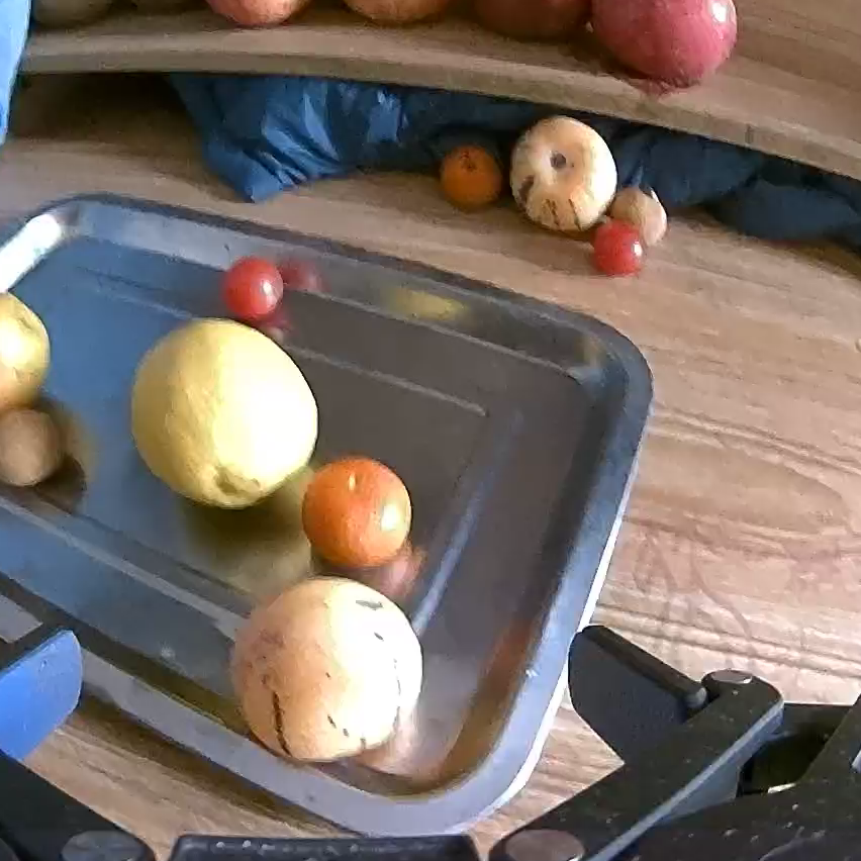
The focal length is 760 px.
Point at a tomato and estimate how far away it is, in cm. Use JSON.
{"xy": [616, 248], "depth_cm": 29.4}
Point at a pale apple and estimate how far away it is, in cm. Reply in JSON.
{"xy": [564, 175], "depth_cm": 29.8}
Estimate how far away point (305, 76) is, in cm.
34.1
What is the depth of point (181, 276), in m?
0.319
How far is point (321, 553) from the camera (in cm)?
22.7
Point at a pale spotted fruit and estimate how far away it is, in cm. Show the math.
Pixel: (326, 670)
Endpoints: (235, 701), (417, 638)
Apparent span = sqrt((417 - 235)^2 + (701 - 638)^2) = 193 px
Actual span: about 4.5 cm
Depth = focal length * actual span / apparent span = 760 * 4.5 / 193 = 17.7 cm
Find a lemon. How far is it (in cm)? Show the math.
Pixel: (222, 412)
Endpoints: (161, 339), (279, 489)
Apparent span = sqrt((279 - 161)^2 + (489 - 339)^2) = 191 px
Actual span: about 5.7 cm
Depth = focal length * actual span / apparent span = 760 * 5.7 / 191 = 22.7 cm
